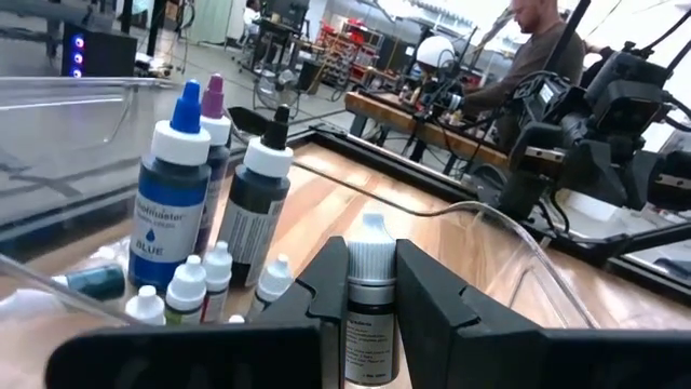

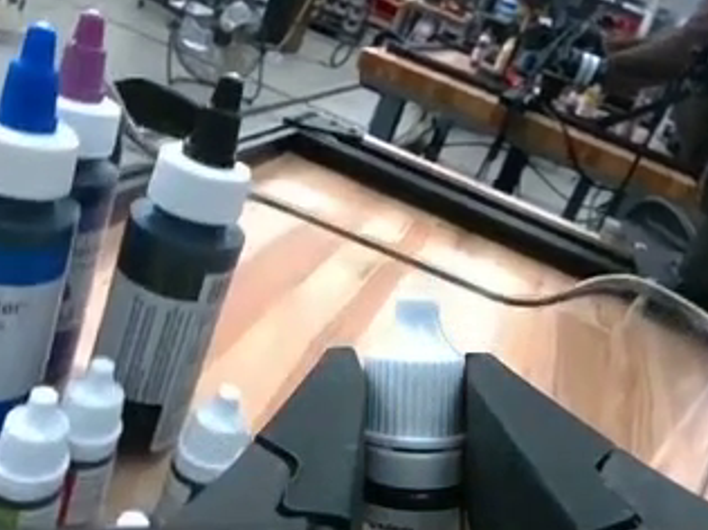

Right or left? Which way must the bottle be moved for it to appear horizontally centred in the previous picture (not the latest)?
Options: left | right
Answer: right
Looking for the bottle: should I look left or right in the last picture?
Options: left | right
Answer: left
